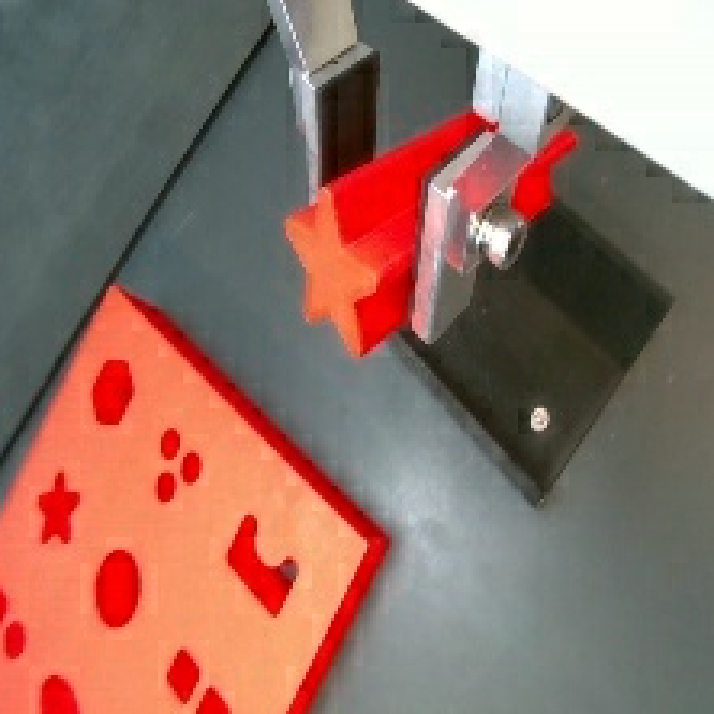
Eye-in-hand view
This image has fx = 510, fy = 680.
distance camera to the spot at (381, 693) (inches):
11.8
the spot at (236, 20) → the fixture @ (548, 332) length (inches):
11.6
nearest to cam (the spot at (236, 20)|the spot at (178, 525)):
spot at (178, 525)
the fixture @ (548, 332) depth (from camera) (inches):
11.7
